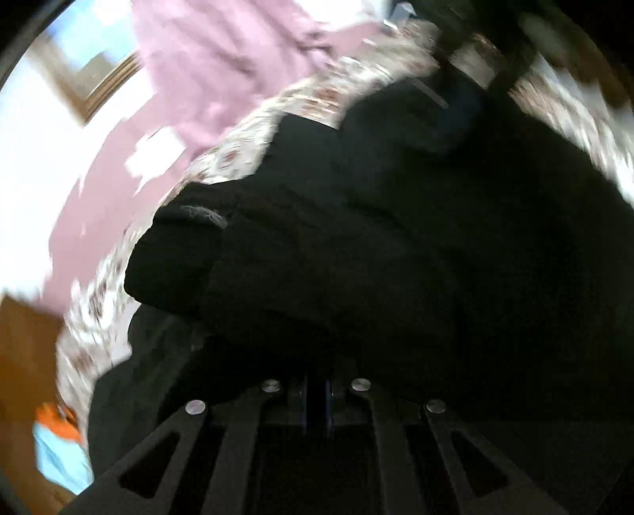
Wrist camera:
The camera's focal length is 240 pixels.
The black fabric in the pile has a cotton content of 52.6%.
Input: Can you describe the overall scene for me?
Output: Dark clothing or cloth is bunched up on a patterned bed cover, with the black jaws of a gripper at the bottom edge. Behind it are a pink drape, a pink and white wall with ragged patches, and part of a wooden frame. An orange and light blue item sits near a brown surface at the left.
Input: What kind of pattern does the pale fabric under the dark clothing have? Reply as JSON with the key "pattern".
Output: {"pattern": "floral"}
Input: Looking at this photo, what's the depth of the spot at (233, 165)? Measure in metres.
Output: 0.493 metres
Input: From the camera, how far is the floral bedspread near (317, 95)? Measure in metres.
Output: 0.512 metres
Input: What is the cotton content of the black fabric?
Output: The black fabric has a cotton content of 52.6%.
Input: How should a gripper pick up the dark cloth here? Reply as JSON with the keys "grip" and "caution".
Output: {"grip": "pinch a fold of the fabric and lift slowly", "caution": "avoid catching the bedding underneath"}
